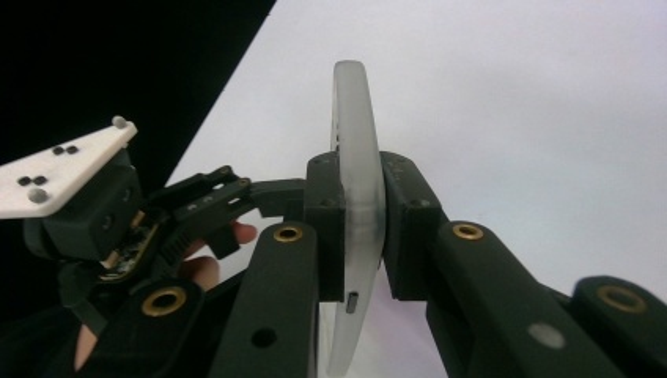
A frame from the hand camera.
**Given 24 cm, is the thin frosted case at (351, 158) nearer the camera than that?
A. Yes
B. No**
A

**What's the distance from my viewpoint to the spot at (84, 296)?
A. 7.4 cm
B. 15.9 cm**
B

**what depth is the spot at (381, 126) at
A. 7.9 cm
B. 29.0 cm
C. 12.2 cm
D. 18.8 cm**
B

